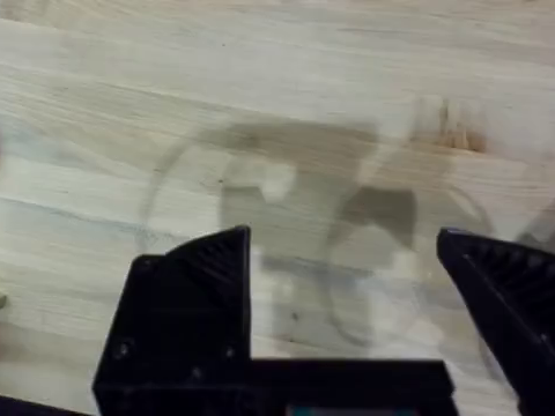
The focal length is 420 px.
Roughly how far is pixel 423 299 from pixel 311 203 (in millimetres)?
152

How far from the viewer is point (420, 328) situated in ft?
1.463

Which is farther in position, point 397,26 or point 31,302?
point 31,302

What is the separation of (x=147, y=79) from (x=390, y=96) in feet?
0.812

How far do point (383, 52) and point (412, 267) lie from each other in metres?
0.218

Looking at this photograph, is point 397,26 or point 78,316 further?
point 78,316

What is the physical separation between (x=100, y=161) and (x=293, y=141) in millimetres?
205

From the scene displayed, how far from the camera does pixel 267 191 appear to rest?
43.7cm

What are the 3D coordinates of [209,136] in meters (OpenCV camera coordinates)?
(-0.070, -0.074, 0.434)

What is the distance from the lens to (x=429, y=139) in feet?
1.415

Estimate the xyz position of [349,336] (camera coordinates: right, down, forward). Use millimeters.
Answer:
(76, 136, 448)

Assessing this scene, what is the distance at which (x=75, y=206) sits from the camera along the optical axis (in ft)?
1.449

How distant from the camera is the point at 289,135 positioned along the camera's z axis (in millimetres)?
433

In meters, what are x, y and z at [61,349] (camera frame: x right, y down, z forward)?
(-0.241, 0.159, 0.455)

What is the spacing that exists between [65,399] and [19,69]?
36.6 centimetres

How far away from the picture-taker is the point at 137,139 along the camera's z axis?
0.435 metres

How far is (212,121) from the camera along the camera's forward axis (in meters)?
0.433

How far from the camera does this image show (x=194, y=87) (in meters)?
0.430

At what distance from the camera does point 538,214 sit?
1.429 feet

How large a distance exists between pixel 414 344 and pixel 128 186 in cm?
34.3
